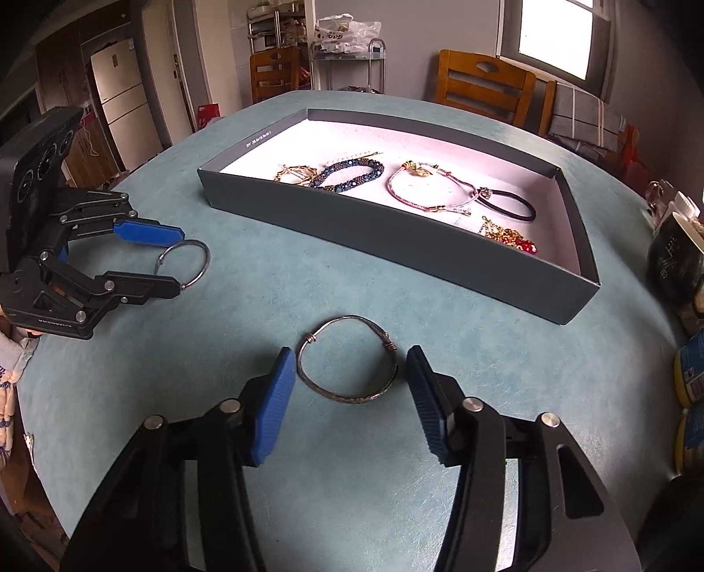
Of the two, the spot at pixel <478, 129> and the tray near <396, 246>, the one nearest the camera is the tray near <396, 246>.
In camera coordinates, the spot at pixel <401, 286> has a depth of 15.6 centimeters.
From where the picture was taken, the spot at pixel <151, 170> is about 30.9 centimeters away.
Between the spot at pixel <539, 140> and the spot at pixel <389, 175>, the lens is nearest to the spot at pixel <389, 175>.
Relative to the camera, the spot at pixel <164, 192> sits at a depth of 25.1 centimeters.
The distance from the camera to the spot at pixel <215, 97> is 167.4 centimeters.
